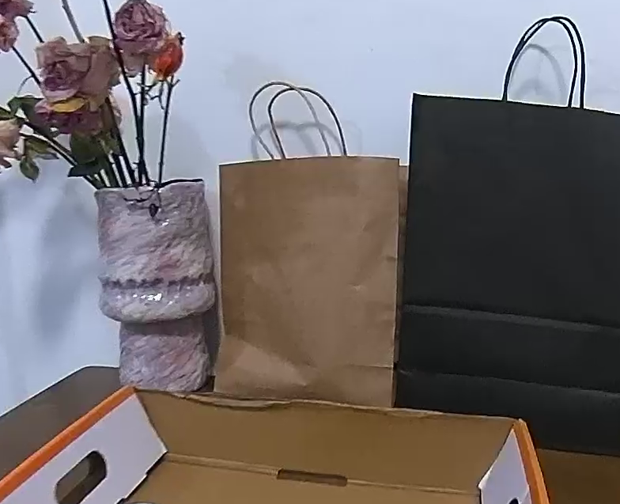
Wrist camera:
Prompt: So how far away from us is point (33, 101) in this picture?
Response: Somewhere near 61.9 centimetres.

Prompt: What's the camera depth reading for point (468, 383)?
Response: I'd estimate 53.4 centimetres.

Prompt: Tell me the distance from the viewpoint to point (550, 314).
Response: Its depth is about 50.8 centimetres.

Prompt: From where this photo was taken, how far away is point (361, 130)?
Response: That's 64.8 centimetres.

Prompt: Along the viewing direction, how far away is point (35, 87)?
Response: Looks like 75.1 centimetres.

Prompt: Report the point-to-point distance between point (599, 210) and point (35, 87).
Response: The distance is about 71.8 centimetres.

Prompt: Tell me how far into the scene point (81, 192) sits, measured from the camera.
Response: Estimated at 75.7 centimetres.

